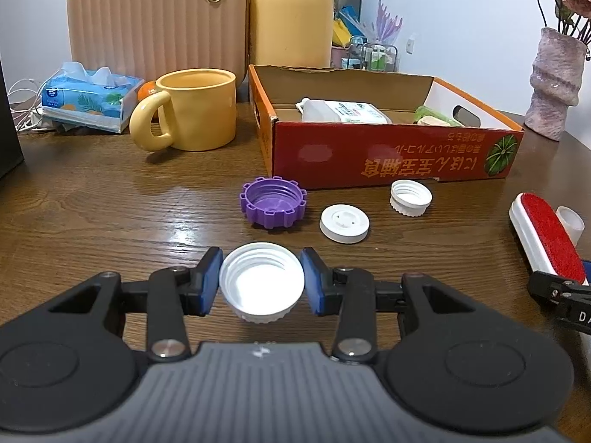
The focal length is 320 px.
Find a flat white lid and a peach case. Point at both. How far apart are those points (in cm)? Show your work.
Flat white lid: pixel (343, 224), depth ≈ 25.2 cm
Peach case: pixel (157, 20), depth ≈ 43.5 cm
Offset across the image ≈ 36.2 cm
Depth offset = 43.5 − 25.2 = 18.3 cm
Total distance = √(offset across the image² + depth offset²) = √(36.2² + 18.3²) = 40.6 cm
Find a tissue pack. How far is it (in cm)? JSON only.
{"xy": [89, 97], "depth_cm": 37.6}
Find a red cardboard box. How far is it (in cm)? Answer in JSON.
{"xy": [391, 157], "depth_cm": 29.4}
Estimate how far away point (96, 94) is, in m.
0.376
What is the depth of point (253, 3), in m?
0.453
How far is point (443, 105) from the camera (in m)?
0.472
